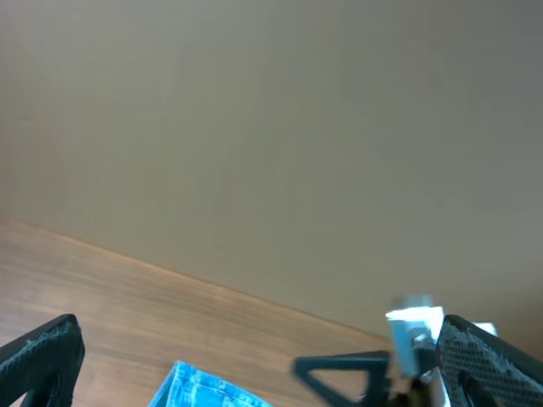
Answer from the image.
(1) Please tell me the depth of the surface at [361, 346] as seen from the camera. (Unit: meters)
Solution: 0.888 m
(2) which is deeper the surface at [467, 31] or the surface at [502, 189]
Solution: the surface at [502, 189]
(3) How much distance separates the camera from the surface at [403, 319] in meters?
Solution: 0.212 m
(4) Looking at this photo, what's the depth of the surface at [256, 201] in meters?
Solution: 0.735 m
